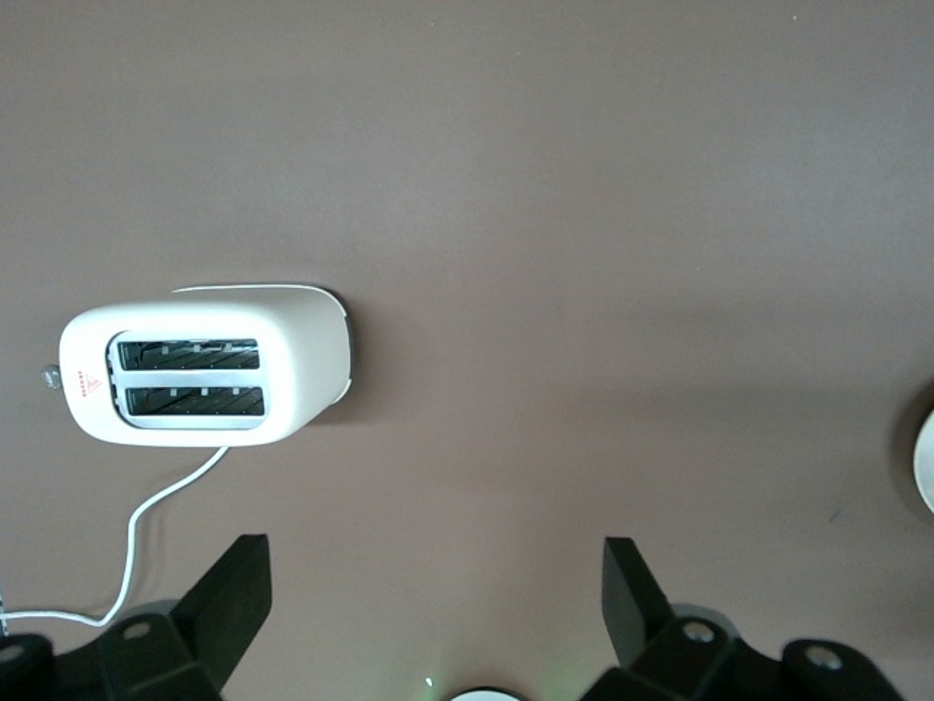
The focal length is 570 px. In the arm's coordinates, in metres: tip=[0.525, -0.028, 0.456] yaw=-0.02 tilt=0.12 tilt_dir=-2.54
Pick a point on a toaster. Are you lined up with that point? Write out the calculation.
Toaster: pixel (212, 378)
Going straight down, the gripper lands at: (504, 346)
Gap right in the picture ≈ -0.258 m
Gap up in the picture ≈ -0.007 m
Picture right, in the arm's axes = (cos(yaw), sin(yaw)) = (cos(-0.02), sin(-0.02)) = (1.000, -0.020)
Picture up, in the arm's axes = (-sin(yaw), cos(yaw)) = (0.020, 1.000)
Move = gap right × picture right + gap up × picture up = -0.258 × (1.000, -0.020) + (-0.007) × (0.020, 1.000) = (-0.258, -0.002) m
Target = tip + move = (0.525, -0.028) + (-0.258, -0.002) = (0.267, -0.030) m
Distance to move = √((-0.258)² + (-0.002)²) = 0.258 m
Lined up (within 0.02 m)? 0.258 ≥ 0.02, so no
